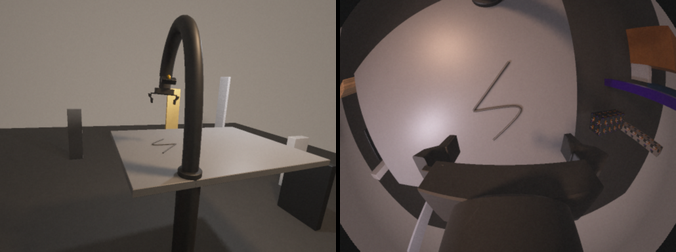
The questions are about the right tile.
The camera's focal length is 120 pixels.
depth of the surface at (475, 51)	0.260 meters.
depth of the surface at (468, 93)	0.304 meters.
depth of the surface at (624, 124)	1.213 meters.
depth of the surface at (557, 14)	0.215 meters.
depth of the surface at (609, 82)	1.055 meters.
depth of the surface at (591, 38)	0.929 meters.
